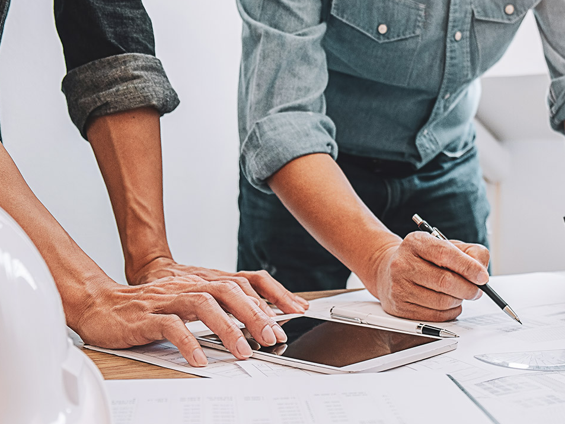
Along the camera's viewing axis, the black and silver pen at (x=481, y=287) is 74.3 centimeters out.
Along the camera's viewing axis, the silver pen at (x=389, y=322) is 73.5 centimeters out.
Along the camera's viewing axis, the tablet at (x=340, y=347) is 64.4 centimeters out.
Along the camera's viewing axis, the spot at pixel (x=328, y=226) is 83.7 centimeters out.
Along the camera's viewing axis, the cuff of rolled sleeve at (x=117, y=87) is 84.6 centimeters out.
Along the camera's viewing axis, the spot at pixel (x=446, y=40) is 97.3 centimeters out.
